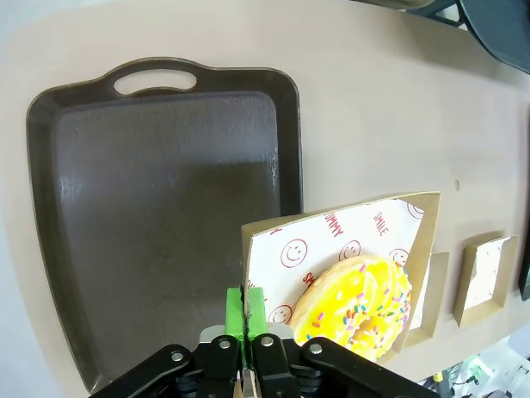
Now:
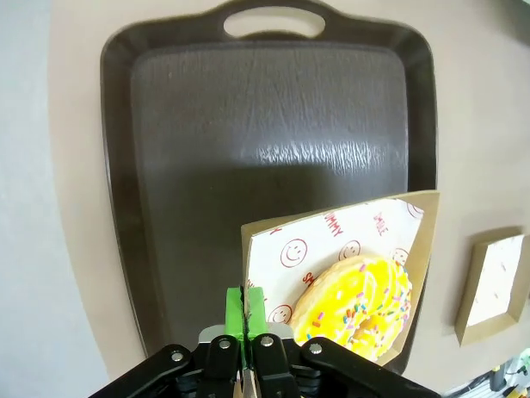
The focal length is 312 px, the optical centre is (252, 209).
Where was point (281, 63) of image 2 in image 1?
[162, 115]
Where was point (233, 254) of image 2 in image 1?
[132, 272]
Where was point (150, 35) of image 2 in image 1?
[61, 99]
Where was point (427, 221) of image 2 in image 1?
moved
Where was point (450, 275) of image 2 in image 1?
hidden
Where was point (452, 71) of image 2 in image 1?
[333, 103]
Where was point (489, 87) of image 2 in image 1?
[378, 112]
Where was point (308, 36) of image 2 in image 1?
[184, 90]
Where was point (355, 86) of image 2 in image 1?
[226, 129]
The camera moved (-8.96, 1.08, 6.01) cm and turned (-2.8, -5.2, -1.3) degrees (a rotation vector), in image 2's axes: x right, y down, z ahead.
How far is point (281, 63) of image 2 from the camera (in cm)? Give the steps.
In image 1: (162, 115)
Lens distortion: too large to triangulate
Depth by eye ≈ 24.9 cm
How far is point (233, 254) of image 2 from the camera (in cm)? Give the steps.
In image 1: (132, 272)
Lens distortion: too large to triangulate
Depth by eye ≈ 28.6 cm
